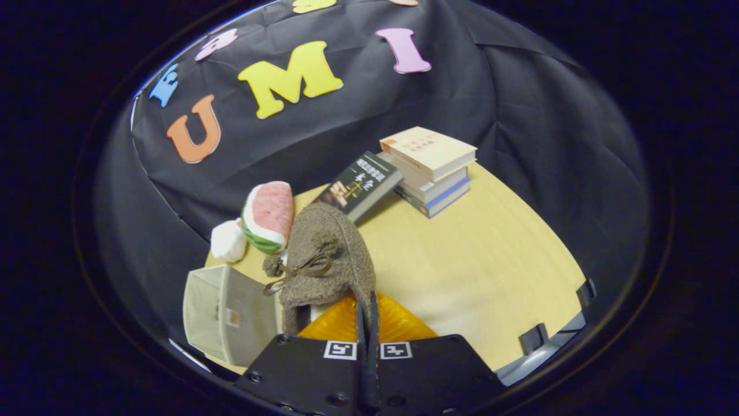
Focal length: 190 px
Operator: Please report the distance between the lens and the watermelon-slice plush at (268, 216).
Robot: 0.459 meters
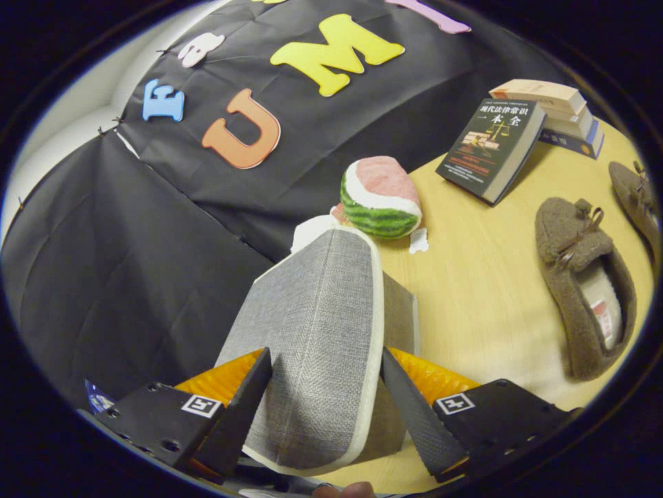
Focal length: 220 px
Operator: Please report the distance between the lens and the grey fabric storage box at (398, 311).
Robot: 0.244 meters
